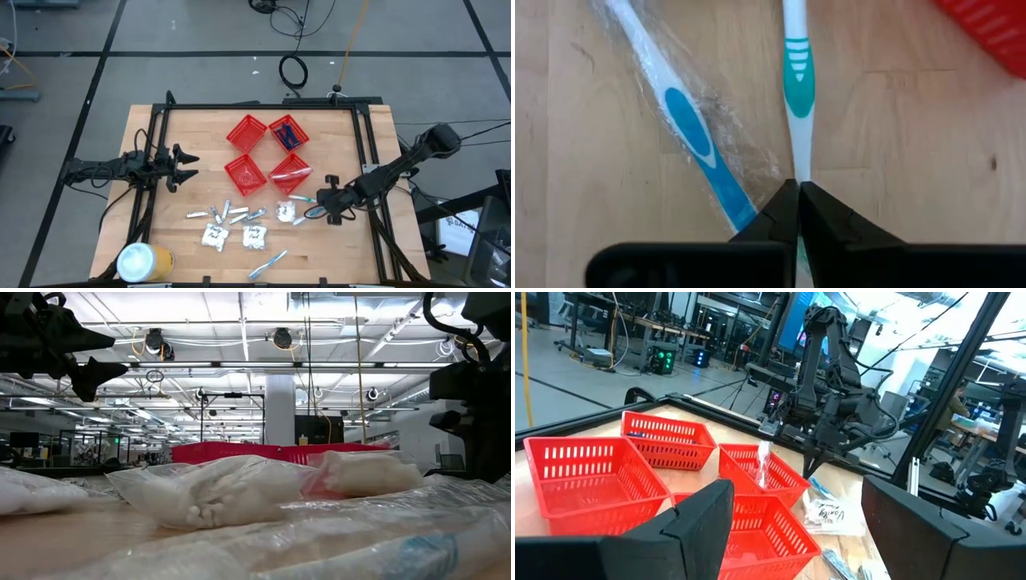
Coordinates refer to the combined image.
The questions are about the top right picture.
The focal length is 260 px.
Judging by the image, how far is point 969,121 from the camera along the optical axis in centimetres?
11.6

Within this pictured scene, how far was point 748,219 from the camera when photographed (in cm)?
10.9

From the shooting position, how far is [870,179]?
0.370 feet

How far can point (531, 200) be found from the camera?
10.7 cm

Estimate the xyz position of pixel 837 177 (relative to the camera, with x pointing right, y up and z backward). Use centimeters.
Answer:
(2.8, -1.4, -11.2)

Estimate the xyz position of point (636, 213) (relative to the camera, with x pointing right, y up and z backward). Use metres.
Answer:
(-0.057, -0.029, -0.109)

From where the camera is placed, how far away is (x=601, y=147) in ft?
0.36

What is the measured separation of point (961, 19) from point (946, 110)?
41mm

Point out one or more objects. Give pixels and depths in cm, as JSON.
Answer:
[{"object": "green toothbrush", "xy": [797, 88], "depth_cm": 11.0}]

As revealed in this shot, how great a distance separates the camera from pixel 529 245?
0.11m

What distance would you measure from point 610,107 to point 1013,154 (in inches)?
7.09

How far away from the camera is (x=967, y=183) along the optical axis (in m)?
0.12

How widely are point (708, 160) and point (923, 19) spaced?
117 millimetres

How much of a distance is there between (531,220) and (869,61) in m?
0.16

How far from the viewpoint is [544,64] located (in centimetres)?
10.9
